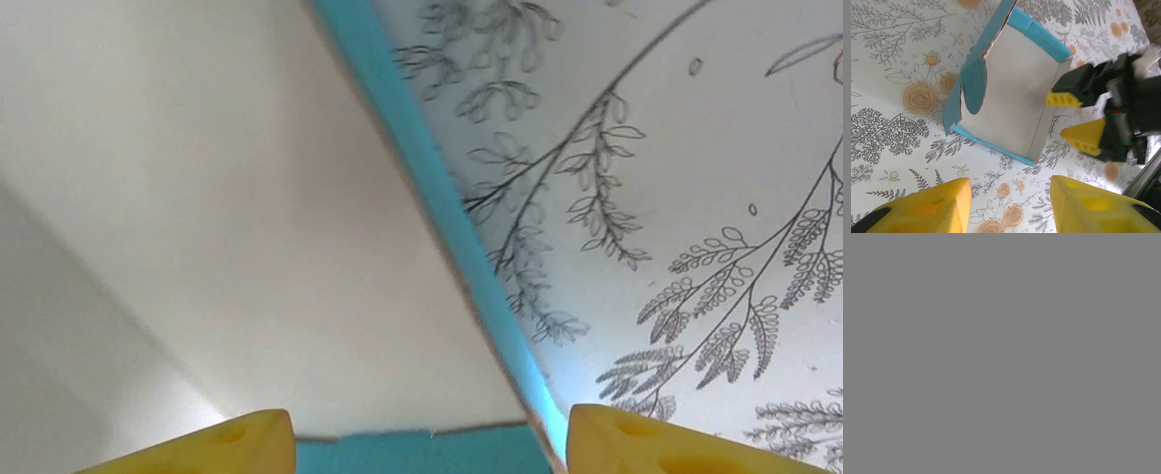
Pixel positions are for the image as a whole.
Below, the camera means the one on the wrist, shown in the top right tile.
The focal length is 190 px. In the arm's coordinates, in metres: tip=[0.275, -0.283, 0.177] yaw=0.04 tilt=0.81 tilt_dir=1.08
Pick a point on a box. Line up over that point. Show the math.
Box: pixel (1011, 92)
Going straight down, the gripper lands at: (950, 170)
Gap right in the image: about 0.085 m
Gap up in the image: about 0.113 m
Image right, in the arm's axes = (cos(yaw), sin(yaw)) = (cos(0.04), sin(0.04)) = (0.999, 0.040)
Image up, in the arm's axes = (-sin(yaw), cos(yaw)) = (-0.040, 0.999)
Move = gap right * image right + gap up * image up = 0.085 * (0.999, 0.040) + 0.113 * (-0.040, 0.999) = (0.080, 0.116) m
Goal = tip + move = (0.275, -0.283) + (0.080, 0.116) = (0.355, -0.167) m
Distance to move = sqrt(0.080^2 + 0.116^2) = 0.141 m
Lined up to begin with (within 0.02 m)? 0.141 >= 0.02, so no
